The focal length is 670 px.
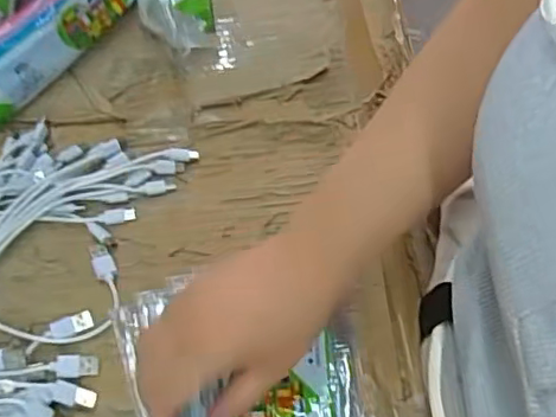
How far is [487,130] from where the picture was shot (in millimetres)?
227

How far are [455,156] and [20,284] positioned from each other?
1.009 ft

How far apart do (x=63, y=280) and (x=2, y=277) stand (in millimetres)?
42

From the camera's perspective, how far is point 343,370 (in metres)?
0.438

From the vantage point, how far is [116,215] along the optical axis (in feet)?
1.598

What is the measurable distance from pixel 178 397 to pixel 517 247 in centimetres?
22.0

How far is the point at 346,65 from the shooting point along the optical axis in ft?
1.760

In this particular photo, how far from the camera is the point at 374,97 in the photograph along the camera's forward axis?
20.42 inches

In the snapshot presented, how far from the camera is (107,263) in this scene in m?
0.470

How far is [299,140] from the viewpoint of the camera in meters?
0.514

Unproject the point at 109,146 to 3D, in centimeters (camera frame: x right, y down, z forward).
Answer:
(-12.4, -4.6, 50.5)

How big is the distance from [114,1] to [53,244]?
0.197 m

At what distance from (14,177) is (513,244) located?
37.9 centimetres

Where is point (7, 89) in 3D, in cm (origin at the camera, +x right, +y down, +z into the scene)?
(-19.7, -8.7, 50.2)

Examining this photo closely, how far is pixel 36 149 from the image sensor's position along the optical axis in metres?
0.507

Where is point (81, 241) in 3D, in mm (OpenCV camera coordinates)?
(-138, 23, 481)

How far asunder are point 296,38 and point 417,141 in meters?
0.222

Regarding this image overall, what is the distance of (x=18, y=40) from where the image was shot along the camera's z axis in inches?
19.64
